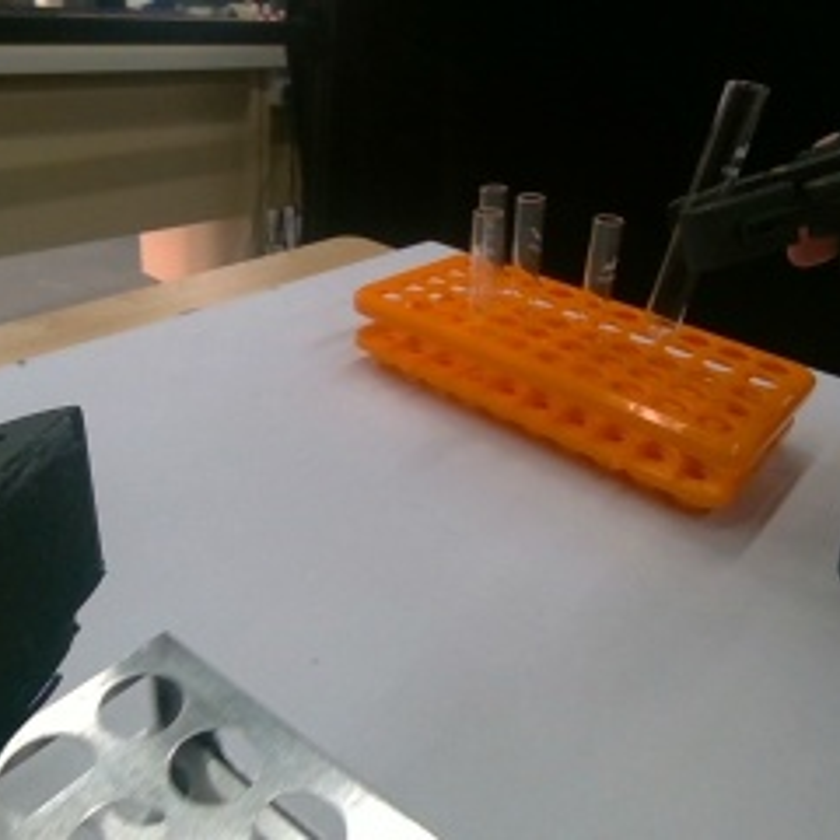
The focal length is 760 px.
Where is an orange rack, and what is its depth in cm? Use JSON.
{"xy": [670, 404], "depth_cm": 37.5}
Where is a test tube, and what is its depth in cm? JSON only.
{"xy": [740, 103], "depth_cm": 27.5}
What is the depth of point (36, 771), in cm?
15.2
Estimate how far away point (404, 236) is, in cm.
158.4
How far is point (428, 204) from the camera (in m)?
1.508
